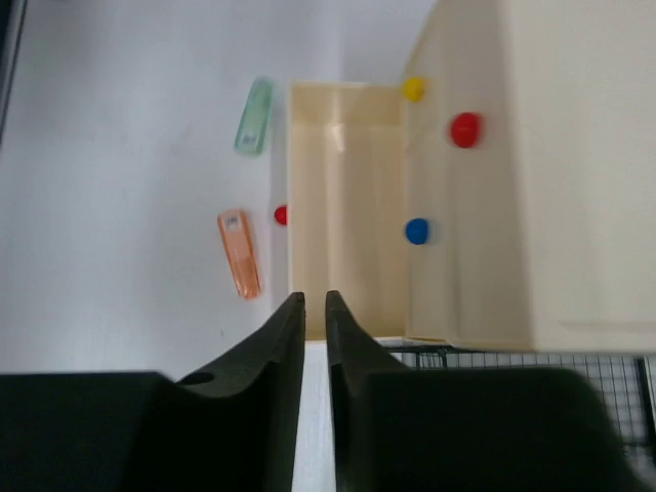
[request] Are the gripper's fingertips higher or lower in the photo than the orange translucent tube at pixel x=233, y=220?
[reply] lower
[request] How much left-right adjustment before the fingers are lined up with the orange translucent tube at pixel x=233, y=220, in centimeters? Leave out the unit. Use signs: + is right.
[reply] -8.6
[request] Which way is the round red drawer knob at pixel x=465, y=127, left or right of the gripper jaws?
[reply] right
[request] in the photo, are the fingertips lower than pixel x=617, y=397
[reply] no
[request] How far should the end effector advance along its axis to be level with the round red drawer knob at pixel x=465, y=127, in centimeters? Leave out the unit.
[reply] 10.1
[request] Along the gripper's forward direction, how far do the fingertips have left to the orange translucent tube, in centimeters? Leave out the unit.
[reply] 18.8
